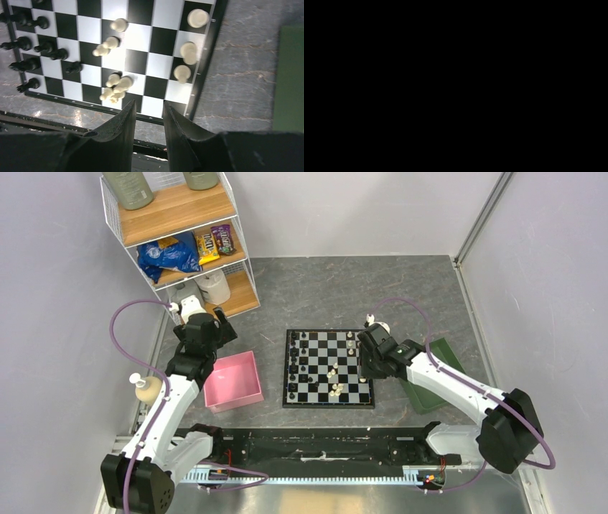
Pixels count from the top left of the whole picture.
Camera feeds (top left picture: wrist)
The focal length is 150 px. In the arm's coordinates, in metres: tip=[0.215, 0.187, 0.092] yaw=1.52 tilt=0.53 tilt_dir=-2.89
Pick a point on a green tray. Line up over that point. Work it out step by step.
Green tray: at (288, 79)
Going straight down, the gripper lands at: (158, 81)
Error right in the picture ≈ 0.151 m
Error up in the picture ≈ 0.013 m
Picture right, in the arm's axes = (cos(yaw), sin(yaw)) = (cos(1.52), sin(1.52)) = (0.051, 0.999)
Picture up, in the arm's axes = (-sin(yaw), cos(yaw)) = (-0.999, 0.051)
Move = error right × picture right + error up × picture up = 0.151 × (0.051, 0.999) + 0.013 × (-0.999, 0.051) = (-0.005, 0.152) m
Goal = tip + move = (0.215, 0.187) + (-0.005, 0.152) = (0.210, 0.339) m
Distance to move = √((-0.005)² + 0.152²) = 0.152 m
Lined up before moving (within 0.02 m)? 0.152 ≥ 0.02, so no
